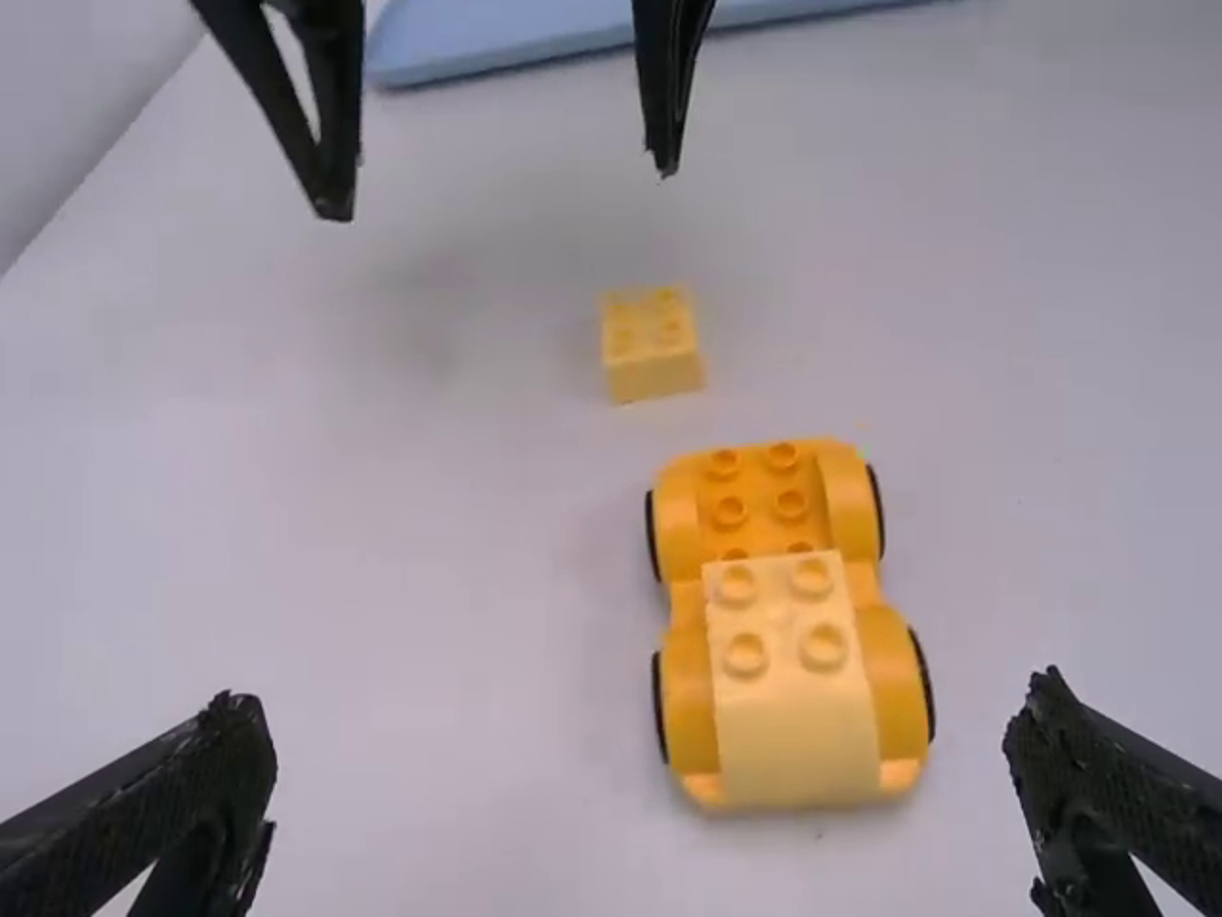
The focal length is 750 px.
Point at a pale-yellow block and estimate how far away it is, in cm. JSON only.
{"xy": [793, 698], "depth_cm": 15.1}
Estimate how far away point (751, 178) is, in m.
0.327
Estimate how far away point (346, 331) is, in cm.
31.2
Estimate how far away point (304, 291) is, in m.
0.336
